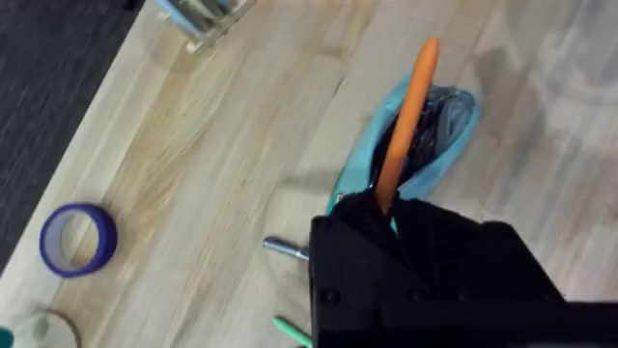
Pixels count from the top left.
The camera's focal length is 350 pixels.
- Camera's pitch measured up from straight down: 10°
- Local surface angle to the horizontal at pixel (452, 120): 64°
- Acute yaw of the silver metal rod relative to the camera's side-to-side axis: 17°
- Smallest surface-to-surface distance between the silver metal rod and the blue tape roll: 20.3 centimetres
